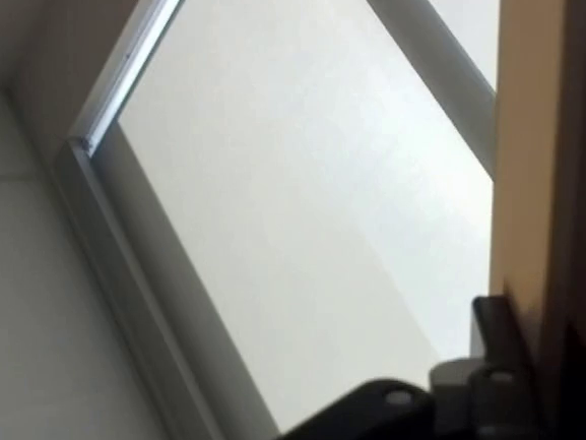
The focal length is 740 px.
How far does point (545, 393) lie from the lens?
0.420ft

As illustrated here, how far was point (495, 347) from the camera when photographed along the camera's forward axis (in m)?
0.137

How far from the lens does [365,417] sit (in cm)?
11.2

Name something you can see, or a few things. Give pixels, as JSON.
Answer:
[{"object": "square bowl", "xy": [528, 108]}]

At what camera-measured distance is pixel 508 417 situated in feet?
0.355
